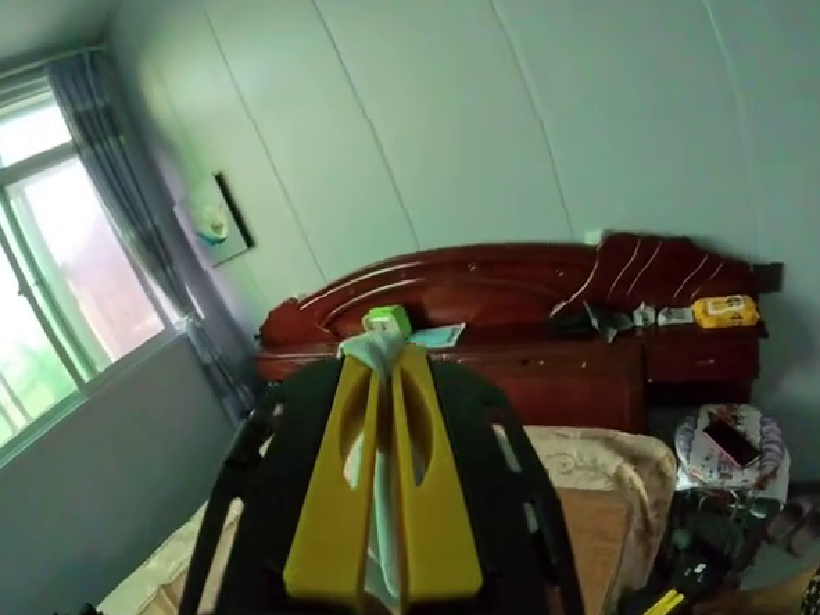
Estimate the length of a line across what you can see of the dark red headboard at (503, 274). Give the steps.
True size: about 30.7 cm
Edge pixels: (501, 244), (508, 329)
Apparent size = sqrt((508 - 501)^2 + (329 - 244)^2) = 85 px
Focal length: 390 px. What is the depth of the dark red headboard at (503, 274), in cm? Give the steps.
Depth = focal length * true size / apparent size = 390 * 30.7 / 85 = 140.9 cm
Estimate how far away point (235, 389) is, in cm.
280.4
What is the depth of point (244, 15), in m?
1.384
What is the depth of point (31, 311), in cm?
195.6
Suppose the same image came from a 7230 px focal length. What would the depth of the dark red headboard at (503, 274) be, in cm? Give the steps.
Depth = focal length * true size / apparent size = 7230 * 30.7 / 85 = 2611.3 cm
